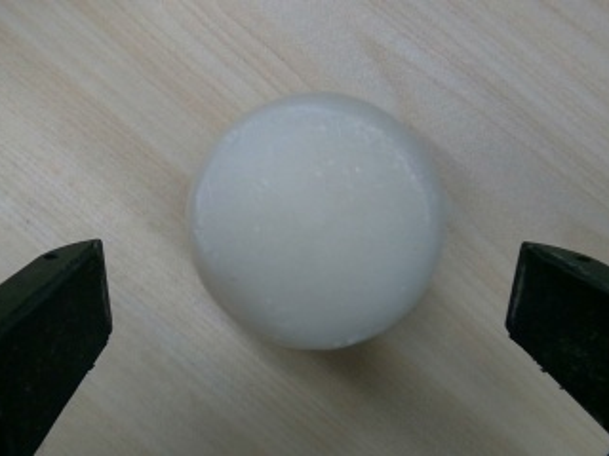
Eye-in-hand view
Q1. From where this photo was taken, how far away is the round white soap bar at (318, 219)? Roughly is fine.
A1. Roughly 9 centimeters from the viewpoint.

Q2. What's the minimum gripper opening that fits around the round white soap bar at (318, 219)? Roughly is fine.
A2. 6 centimeters wide.

